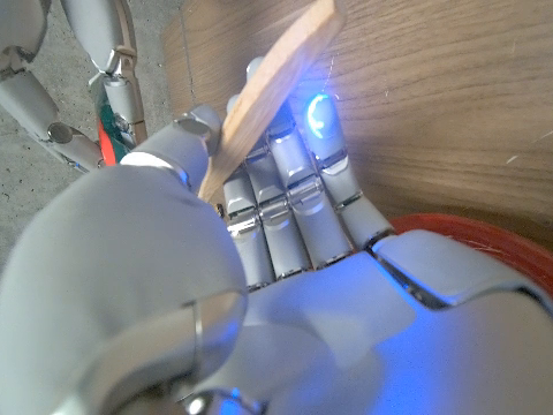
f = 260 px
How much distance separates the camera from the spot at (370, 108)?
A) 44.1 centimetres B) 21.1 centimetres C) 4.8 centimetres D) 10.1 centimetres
B) 21.1 centimetres
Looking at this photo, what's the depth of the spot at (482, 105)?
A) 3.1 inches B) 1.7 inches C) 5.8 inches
C) 5.8 inches
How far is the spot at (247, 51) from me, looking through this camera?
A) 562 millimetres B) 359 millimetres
B) 359 millimetres
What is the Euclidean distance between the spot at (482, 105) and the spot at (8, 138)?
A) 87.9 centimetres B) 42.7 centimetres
A) 87.9 centimetres
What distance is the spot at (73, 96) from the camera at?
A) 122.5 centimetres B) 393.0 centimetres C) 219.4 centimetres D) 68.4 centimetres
D) 68.4 centimetres
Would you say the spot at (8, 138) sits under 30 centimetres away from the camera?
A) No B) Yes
A) No
